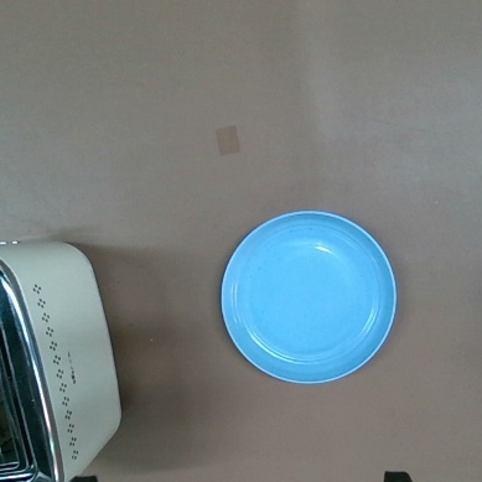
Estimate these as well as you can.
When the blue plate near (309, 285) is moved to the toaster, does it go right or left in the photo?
Left.

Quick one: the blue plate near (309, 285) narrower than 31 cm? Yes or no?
Yes.

